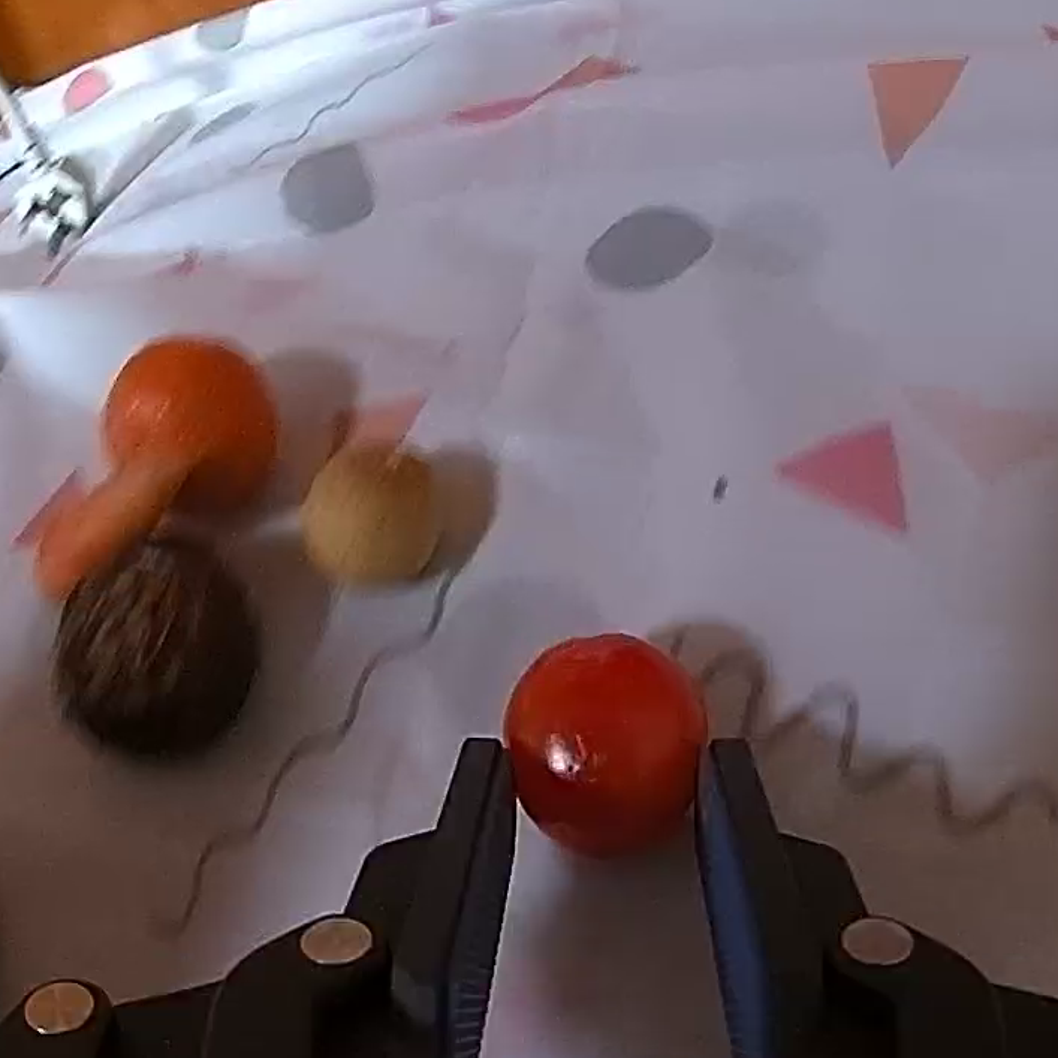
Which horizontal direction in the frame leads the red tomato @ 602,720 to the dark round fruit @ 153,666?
left

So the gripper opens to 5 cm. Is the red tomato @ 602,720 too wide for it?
Nope.

